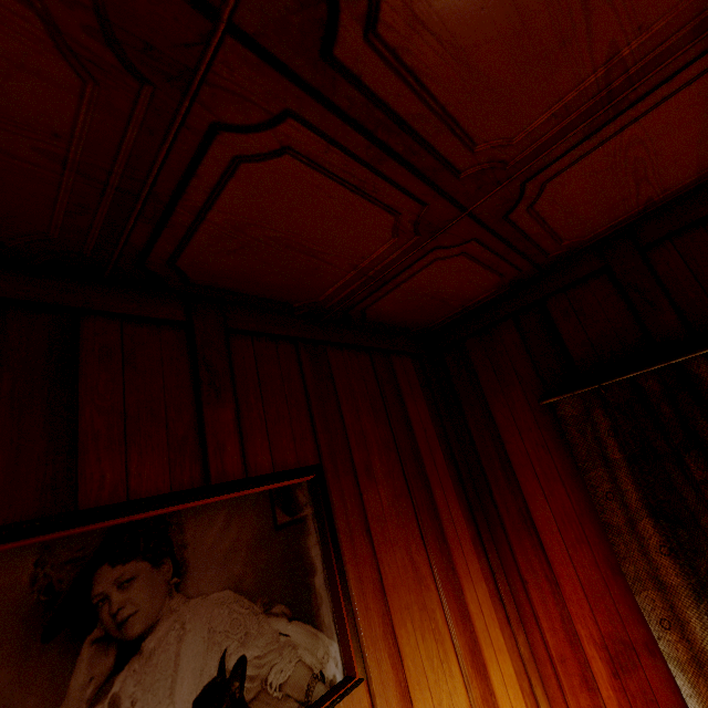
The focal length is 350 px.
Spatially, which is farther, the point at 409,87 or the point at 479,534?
the point at 479,534

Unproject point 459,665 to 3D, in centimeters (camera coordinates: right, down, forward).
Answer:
(40, 119, 135)

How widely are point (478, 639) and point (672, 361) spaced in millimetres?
1354

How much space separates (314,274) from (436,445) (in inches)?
44.0

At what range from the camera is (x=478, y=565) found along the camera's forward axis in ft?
5.52

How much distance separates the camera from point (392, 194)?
1.00 meters

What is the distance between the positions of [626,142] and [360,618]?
5.53ft

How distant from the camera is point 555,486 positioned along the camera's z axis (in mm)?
1669

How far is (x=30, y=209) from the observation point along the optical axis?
0.78 m

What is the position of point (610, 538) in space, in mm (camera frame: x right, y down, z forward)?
(1032, 742, 1427)

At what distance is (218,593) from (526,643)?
1608mm

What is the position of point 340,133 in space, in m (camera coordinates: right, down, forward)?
(-0.03, -0.49, 0.79)

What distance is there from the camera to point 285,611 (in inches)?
39.0

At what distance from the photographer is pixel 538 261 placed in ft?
5.35

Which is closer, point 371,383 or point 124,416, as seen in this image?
point 124,416

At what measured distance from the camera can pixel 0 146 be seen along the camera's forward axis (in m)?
0.65

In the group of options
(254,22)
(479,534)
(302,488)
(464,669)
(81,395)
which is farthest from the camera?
(479,534)

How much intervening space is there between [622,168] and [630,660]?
1891 mm

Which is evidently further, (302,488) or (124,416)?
(302,488)

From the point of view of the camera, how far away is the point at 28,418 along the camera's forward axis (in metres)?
0.79

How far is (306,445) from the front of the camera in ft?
4.22

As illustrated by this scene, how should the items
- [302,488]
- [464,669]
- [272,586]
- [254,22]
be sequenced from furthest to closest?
[464,669] → [302,488] → [272,586] → [254,22]
